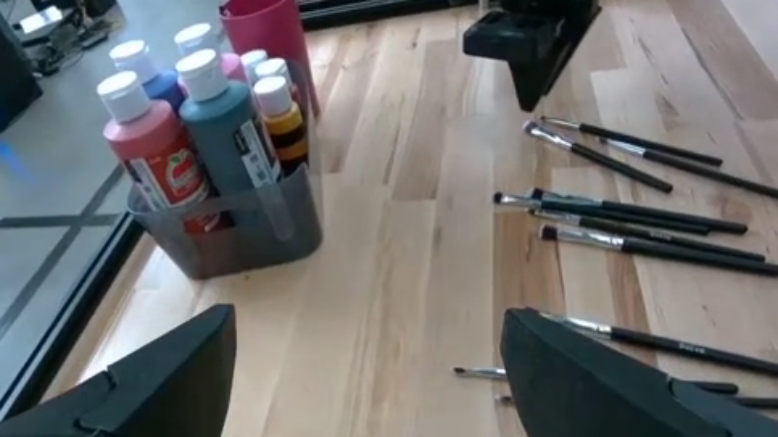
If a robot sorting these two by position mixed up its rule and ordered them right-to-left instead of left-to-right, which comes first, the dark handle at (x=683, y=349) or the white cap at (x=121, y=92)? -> the dark handle
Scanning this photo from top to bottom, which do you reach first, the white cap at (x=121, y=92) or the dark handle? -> the white cap
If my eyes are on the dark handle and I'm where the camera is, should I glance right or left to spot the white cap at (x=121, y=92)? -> left
